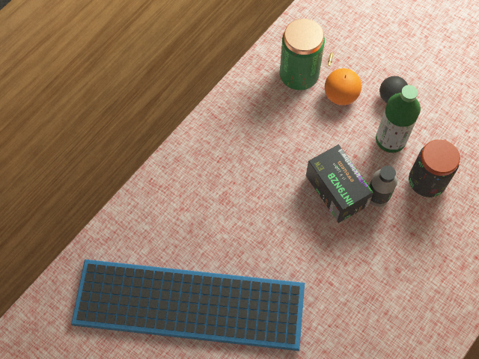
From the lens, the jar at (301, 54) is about 146 centimeters away.
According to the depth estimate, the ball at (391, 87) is 152 centimeters from the camera.
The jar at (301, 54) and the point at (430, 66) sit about 33 centimeters from each other.
